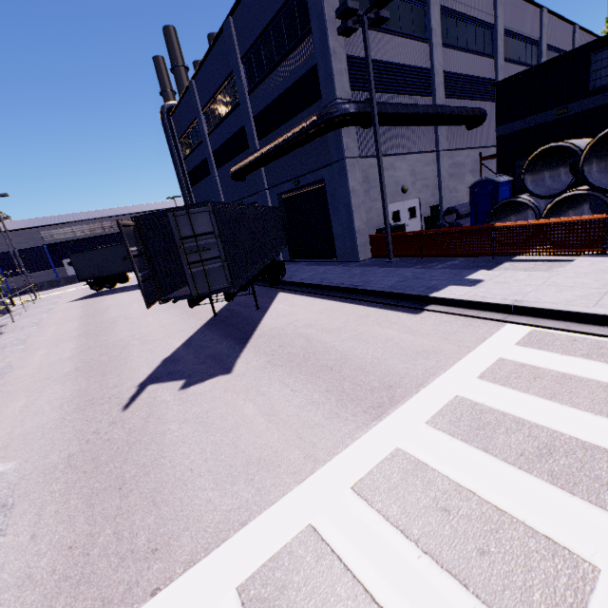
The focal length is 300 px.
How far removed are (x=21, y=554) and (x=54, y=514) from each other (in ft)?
1.55

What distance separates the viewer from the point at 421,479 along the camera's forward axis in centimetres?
333

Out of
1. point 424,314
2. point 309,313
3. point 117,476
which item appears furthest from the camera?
point 309,313

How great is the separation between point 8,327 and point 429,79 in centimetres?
2852

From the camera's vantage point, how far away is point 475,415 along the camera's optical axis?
408 centimetres

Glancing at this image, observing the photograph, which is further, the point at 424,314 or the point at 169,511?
the point at 424,314

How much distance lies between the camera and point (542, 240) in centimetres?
998

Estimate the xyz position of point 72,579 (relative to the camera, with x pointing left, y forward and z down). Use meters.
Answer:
(2.28, 3.00, 2.73)

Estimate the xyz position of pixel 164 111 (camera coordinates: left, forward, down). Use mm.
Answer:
(13777, 30094, -19044)

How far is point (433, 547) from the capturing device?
8.75 feet

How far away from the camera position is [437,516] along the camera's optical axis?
2.92 meters

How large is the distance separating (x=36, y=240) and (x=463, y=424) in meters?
57.8

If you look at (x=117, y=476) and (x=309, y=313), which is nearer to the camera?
(x=117, y=476)

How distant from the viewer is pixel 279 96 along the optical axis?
56.4 feet

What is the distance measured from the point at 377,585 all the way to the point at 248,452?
2236 mm

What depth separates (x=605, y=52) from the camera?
44.3ft

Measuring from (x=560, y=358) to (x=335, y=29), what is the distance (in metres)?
15.8

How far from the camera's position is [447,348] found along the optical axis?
594 cm

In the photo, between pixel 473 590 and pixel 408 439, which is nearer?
pixel 473 590

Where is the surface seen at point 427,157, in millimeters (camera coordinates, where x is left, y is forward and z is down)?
(-7480, 18484, -8924)

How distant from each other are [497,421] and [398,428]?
48.8 inches

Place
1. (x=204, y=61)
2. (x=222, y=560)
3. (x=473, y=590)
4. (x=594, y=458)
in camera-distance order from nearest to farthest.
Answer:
(x=473, y=590) → (x=222, y=560) → (x=594, y=458) → (x=204, y=61)

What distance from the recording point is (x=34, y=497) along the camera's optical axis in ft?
13.8
